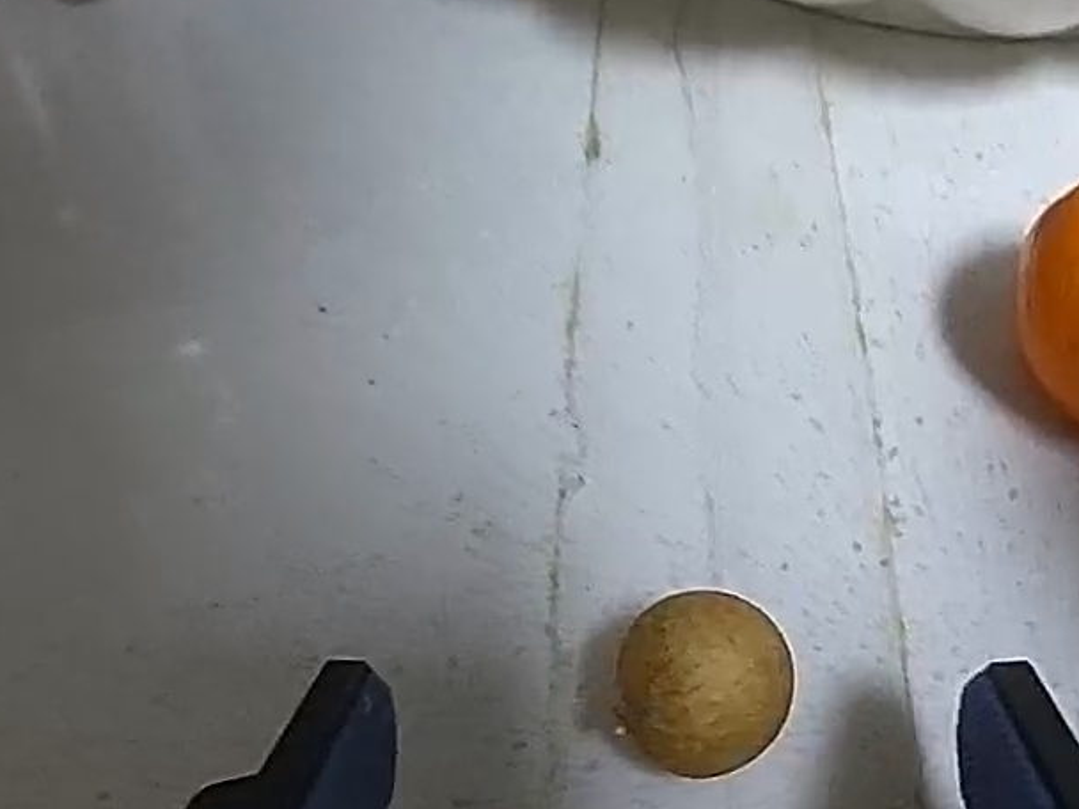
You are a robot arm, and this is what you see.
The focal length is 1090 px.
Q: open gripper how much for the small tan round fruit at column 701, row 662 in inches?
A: 0.9
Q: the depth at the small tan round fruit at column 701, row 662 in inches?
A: 5.0
